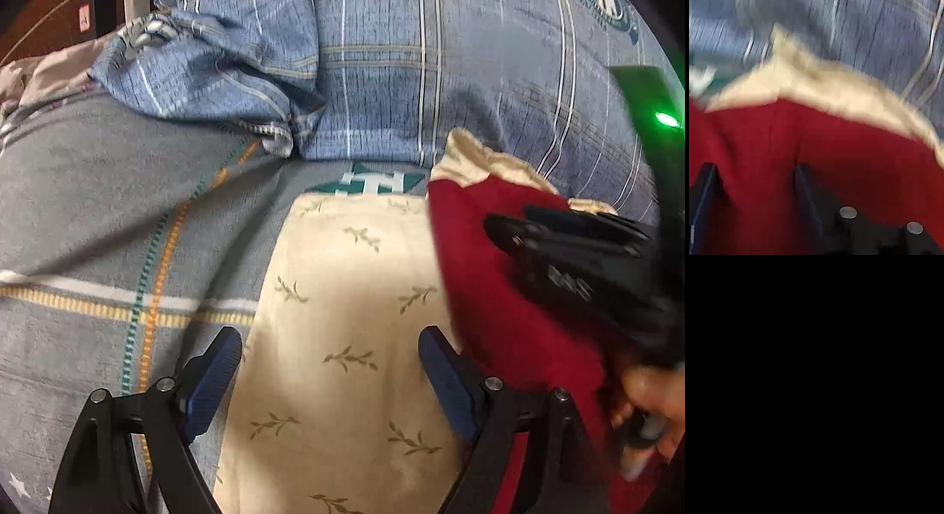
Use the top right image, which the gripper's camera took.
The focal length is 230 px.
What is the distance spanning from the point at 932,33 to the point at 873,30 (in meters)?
0.04

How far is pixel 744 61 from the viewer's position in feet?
0.61

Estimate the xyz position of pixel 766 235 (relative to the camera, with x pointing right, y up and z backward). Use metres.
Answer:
(-0.018, -0.044, -0.087)

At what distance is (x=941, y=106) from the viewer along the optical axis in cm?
15.5

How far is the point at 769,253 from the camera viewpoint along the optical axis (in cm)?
8.2

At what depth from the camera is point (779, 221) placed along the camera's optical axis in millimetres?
91

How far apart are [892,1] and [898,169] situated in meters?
0.10

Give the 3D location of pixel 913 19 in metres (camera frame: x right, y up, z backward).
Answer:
(0.063, 0.062, -0.122)

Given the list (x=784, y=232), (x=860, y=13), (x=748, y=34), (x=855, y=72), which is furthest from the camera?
(x=748, y=34)

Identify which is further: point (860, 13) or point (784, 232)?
point (860, 13)

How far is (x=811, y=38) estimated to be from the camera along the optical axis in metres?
0.15

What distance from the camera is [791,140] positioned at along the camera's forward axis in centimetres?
11.6

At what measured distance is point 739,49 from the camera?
0.598 feet

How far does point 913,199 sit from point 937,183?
0.02 metres

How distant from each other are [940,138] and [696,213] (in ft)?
0.56

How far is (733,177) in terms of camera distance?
9.8cm

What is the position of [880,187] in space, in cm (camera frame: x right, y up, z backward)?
(3.3, -3.0, -11.1)

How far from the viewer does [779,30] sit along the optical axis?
0.489 feet

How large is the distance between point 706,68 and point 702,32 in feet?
0.13

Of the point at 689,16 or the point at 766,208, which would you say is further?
the point at 689,16

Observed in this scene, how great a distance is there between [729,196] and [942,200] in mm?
115

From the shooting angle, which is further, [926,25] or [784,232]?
[926,25]

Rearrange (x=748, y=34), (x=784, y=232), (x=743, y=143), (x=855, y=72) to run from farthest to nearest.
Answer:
(x=748, y=34) > (x=855, y=72) > (x=743, y=143) > (x=784, y=232)
